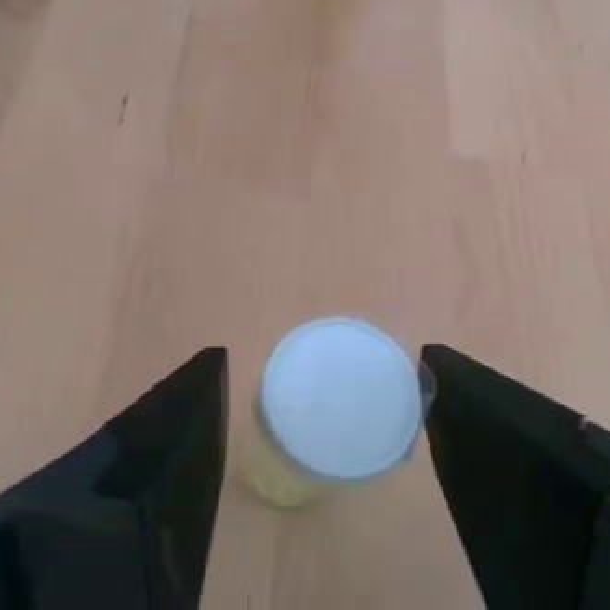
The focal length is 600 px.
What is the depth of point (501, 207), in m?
0.192
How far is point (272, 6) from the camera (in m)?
0.221
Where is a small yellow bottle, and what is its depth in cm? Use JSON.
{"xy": [328, 410], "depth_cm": 9.0}
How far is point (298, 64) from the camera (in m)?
0.209
